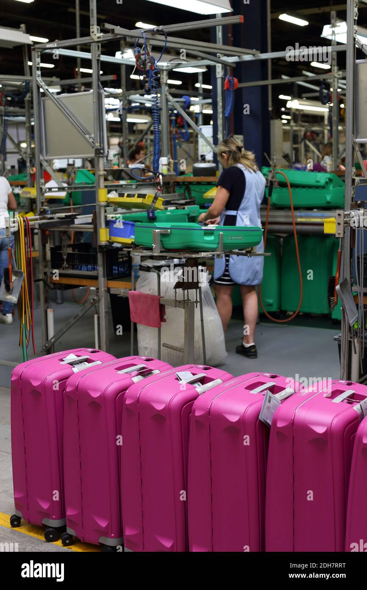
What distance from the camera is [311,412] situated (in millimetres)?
2188

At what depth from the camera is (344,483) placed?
2135 mm

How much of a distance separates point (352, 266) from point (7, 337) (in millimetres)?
3716

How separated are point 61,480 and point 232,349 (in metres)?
3.04

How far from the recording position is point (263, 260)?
630 centimetres

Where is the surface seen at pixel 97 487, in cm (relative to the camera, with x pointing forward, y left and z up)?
(264, 34, -76)

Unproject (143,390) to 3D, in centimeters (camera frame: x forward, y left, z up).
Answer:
(249, 15, -35)

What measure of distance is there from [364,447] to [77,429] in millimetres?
1164

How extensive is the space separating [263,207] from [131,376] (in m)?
3.96

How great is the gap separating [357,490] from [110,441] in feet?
3.20

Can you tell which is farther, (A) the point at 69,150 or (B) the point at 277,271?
(B) the point at 277,271

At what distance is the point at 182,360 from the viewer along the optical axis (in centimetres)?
502

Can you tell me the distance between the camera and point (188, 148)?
1434cm

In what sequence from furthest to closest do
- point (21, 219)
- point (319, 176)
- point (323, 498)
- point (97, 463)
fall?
point (319, 176)
point (21, 219)
point (97, 463)
point (323, 498)

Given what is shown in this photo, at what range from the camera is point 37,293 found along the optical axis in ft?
26.3

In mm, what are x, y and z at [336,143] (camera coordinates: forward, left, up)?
(8039, -1830, 1815)

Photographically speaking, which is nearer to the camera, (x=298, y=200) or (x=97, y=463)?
(x=97, y=463)

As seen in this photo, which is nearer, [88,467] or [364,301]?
[88,467]

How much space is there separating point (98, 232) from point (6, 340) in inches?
77.9

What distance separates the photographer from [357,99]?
3.55 m

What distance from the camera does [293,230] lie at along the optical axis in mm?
6148

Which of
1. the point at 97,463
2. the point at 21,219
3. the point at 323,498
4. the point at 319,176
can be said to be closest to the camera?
the point at 323,498

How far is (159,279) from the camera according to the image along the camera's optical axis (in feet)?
15.5
